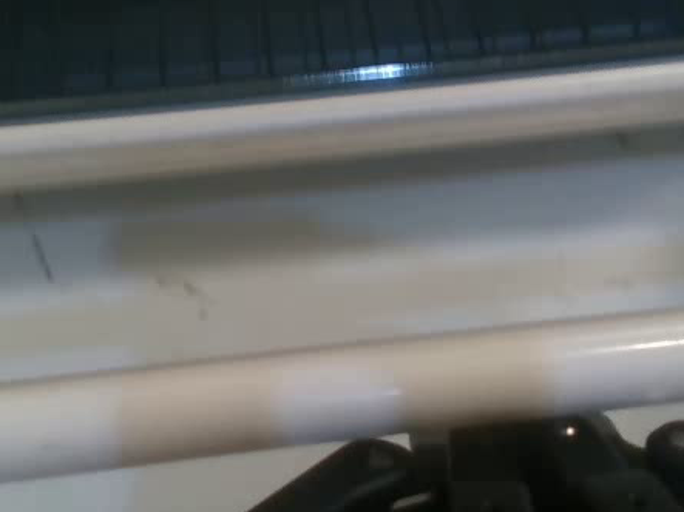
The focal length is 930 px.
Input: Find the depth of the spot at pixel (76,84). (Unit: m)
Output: 0.448 m
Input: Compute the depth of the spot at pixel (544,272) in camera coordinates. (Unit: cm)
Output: 39.9 cm
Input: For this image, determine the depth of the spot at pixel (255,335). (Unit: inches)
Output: 15.0 in
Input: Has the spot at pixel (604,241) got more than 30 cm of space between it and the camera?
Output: yep
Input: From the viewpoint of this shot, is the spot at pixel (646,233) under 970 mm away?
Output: yep
